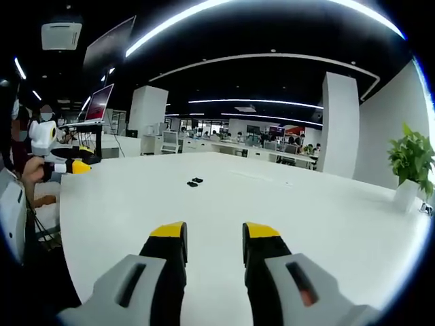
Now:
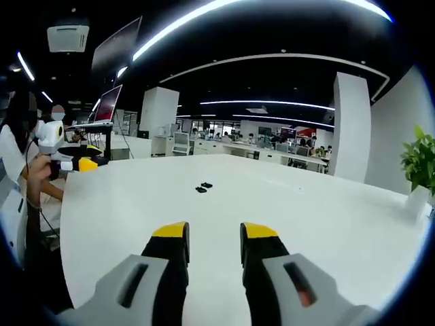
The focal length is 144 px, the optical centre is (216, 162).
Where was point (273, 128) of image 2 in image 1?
[261, 126]
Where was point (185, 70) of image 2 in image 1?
[174, 69]
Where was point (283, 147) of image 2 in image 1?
[271, 145]
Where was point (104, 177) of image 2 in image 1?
[96, 177]
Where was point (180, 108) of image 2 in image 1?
[169, 107]
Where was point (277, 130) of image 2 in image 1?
[266, 128]
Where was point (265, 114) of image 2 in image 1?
[253, 113]
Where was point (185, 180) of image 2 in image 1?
[176, 178]
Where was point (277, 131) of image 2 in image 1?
[266, 129]
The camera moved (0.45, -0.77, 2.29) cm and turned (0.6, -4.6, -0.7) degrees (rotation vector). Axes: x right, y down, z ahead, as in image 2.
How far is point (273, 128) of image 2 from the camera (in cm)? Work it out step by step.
Same point in image 1: (261, 126)
Lens distortion: too large to triangulate
Depth ~ 470.9 cm
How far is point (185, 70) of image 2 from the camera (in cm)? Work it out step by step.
Same point in image 1: (174, 69)
Lens distortion: too large to triangulate
Depth ~ 345.7 cm
